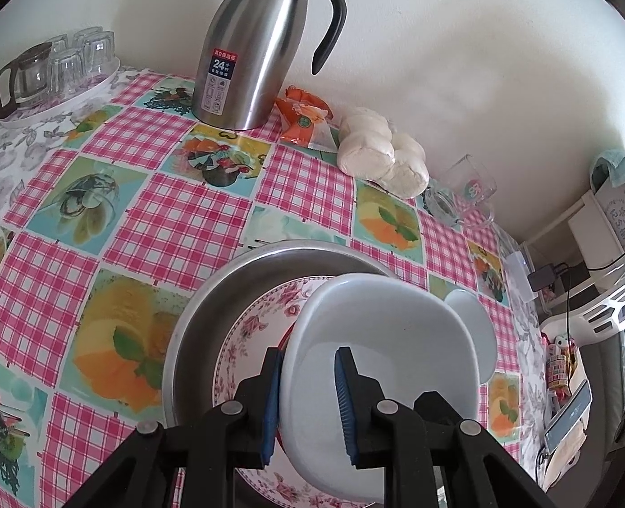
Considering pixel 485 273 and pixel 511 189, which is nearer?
pixel 485 273

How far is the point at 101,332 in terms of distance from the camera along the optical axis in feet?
0.56

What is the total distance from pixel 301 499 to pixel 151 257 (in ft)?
0.76

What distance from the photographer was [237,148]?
34.2 cm

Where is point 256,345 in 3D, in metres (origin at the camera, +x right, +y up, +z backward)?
(-0.040, -0.065, -0.187)

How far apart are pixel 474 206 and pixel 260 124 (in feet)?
1.21

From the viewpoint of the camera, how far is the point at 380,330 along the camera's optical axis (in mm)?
157

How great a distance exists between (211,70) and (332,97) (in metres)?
0.25

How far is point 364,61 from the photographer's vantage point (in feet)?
1.31

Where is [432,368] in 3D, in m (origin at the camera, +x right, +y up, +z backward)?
(0.074, -0.067, -0.146)

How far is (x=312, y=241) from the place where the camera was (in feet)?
0.74

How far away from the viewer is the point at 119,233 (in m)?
0.22

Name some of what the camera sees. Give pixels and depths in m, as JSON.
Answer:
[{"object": "white bowl", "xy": [389, 349], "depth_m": 0.161}, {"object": "steel thermos jug", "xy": [254, 52], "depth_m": 0.268}, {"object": "round metal pan", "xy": [200, 318], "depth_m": 0.162}, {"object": "orange packet", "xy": [303, 119], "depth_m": 0.362}, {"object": "floral plate", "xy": [254, 336], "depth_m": 0.185}]

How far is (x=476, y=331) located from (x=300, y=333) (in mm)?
288

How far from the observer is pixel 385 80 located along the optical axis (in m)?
0.42

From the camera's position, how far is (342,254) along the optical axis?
232 mm

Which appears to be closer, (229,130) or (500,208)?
(229,130)

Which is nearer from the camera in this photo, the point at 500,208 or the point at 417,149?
the point at 417,149
